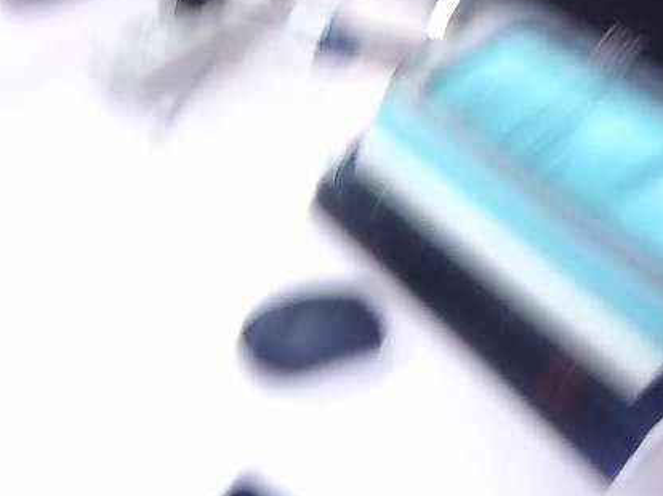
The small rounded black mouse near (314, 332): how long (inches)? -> 3.4 in
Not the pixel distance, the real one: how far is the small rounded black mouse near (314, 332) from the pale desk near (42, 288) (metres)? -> 0.211 m
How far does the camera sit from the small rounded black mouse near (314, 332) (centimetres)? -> 47.1 cm
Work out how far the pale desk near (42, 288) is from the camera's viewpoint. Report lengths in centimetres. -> 53.1 cm
